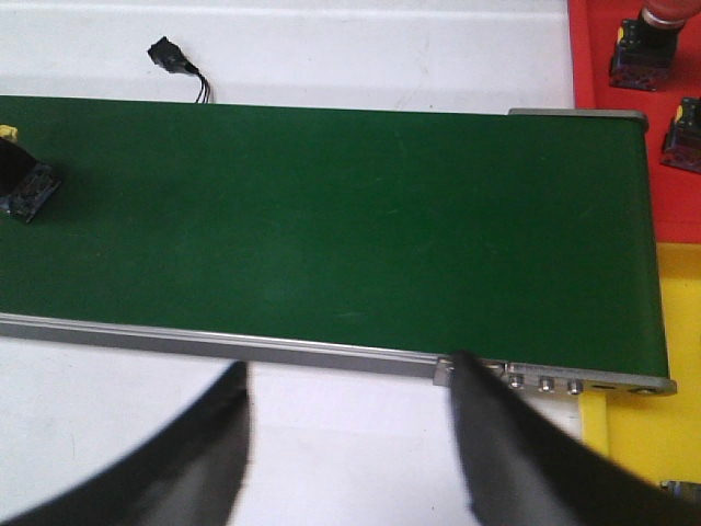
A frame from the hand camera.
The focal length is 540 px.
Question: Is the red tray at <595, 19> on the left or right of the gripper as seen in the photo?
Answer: right

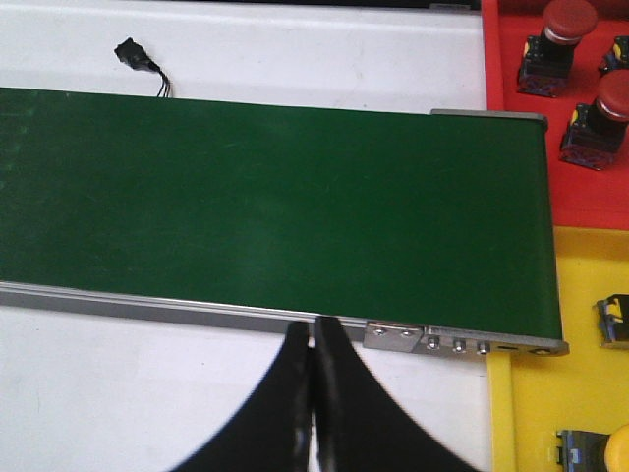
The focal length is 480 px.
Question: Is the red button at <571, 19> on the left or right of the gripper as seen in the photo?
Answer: right

